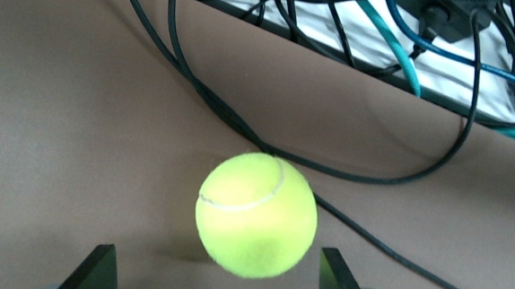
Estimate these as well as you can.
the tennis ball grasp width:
2.4 inches.
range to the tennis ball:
6.2 inches.
